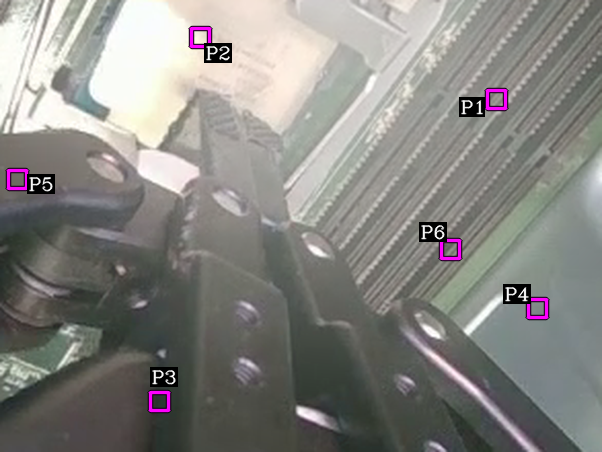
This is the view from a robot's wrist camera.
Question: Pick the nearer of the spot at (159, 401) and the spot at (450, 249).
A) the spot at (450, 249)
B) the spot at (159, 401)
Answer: B) the spot at (159, 401)

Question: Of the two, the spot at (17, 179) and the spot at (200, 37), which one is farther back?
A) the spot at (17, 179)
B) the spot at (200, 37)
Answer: B) the spot at (200, 37)

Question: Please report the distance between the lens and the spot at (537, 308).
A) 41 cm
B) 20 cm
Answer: B) 20 cm

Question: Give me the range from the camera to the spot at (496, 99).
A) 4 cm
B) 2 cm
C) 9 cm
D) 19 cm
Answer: D) 19 cm

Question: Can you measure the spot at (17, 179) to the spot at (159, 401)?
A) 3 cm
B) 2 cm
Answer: A) 3 cm

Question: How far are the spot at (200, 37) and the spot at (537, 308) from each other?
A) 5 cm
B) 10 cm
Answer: B) 10 cm

